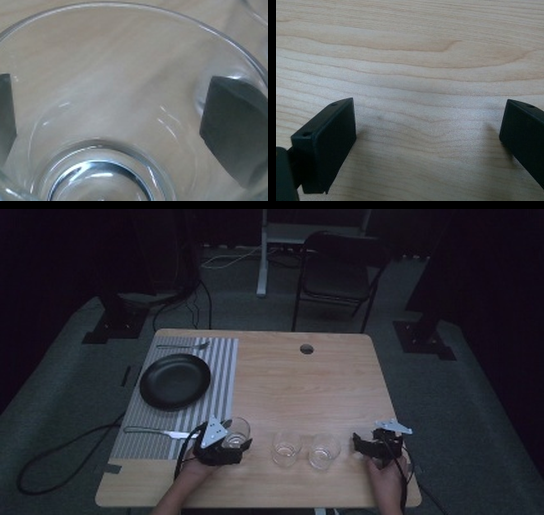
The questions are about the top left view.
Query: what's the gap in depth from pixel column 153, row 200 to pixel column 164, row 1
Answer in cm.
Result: About 18.2cm further away.
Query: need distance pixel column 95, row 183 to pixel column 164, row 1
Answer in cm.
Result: Close to 23.4cm.
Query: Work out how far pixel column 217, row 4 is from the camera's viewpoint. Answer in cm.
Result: 31.3cm or so.
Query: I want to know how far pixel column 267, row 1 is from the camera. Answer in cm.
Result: 18.7cm from the camera.
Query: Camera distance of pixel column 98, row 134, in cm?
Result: 13.7cm or so.
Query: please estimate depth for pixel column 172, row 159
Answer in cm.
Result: I'd say 12.7cm.
